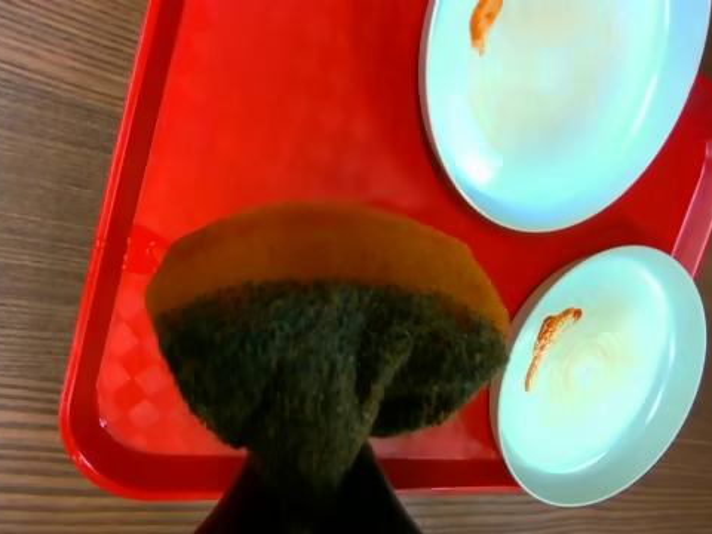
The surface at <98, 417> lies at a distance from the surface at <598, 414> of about 0.346 metres.
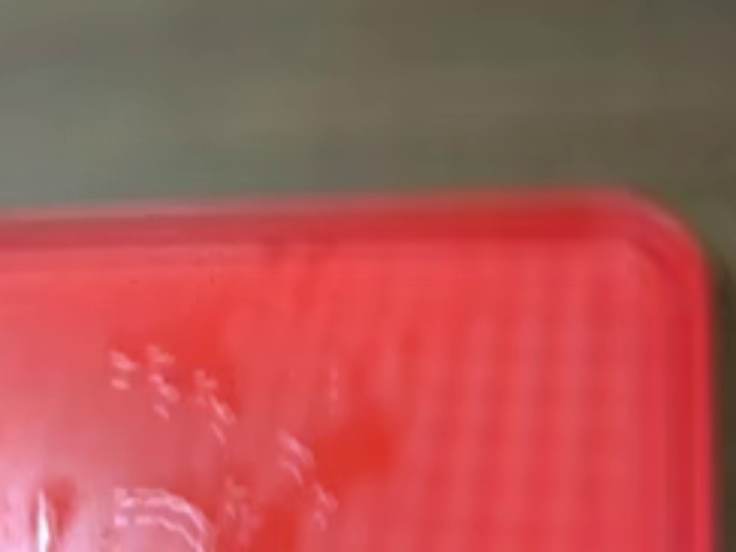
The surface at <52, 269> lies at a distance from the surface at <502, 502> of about 0.257 metres.
